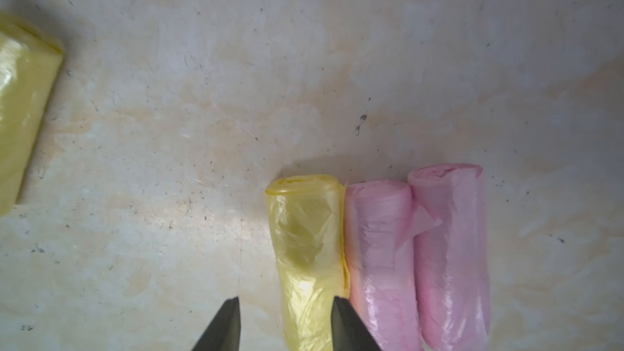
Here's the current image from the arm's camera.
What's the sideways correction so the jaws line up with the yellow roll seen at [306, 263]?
0.01 m right
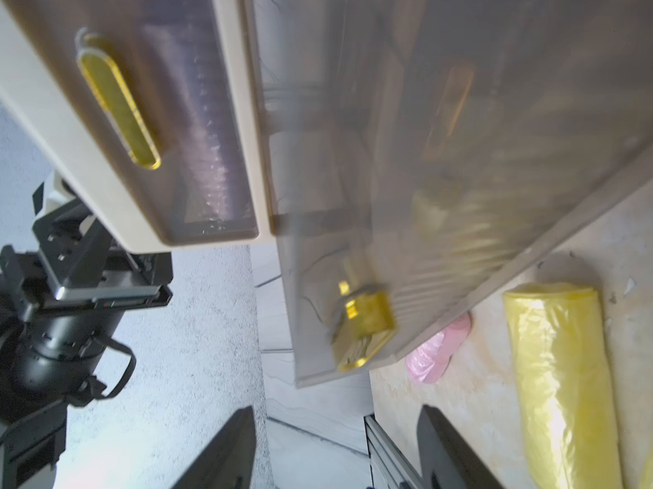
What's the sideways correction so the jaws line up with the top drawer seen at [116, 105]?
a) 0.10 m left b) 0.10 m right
a) 0.10 m left
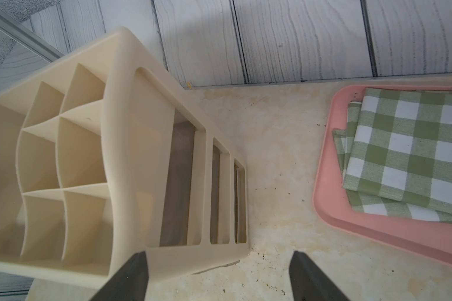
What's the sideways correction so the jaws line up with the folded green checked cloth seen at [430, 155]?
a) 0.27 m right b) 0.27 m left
a) 0.27 m right
